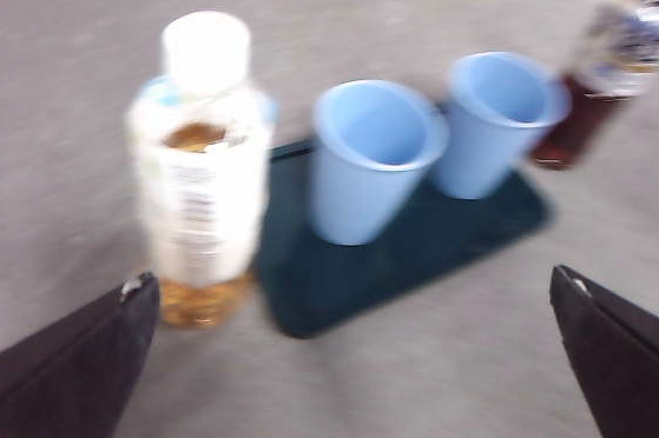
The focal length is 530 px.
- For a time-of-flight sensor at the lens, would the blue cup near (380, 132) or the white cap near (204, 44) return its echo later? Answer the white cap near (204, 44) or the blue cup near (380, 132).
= the blue cup
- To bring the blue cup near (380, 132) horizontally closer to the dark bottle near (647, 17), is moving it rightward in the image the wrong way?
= no
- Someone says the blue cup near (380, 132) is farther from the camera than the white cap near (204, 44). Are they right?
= yes
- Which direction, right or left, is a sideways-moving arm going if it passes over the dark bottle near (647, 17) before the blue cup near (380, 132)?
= left
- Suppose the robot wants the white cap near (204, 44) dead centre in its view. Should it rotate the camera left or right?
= left
